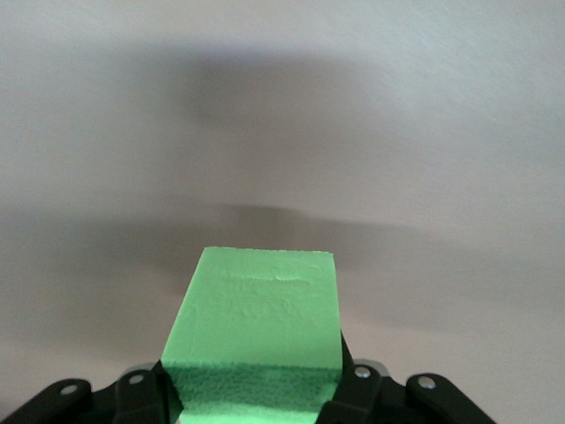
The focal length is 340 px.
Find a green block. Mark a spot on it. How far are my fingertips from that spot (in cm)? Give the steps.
Where the fingertips would meet: at (262, 337), depth ≈ 16.4 cm
Green block: at (252, 355), depth ≈ 11.2 cm
Ahead = object depth - fingertip depth = 11.2 - 16.4 = -5.2 cm
Right of the fingertips ≈ 0.0 cm
Down from the fingertips ≈ -1.3 cm
Straight-line distance = √(ahead² + right² + down²) = √((-5.2)² + 0.0² + (-1.3)²) = 5.4 cm
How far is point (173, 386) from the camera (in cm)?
12.0
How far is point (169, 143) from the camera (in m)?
0.21
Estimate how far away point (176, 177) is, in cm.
22.0
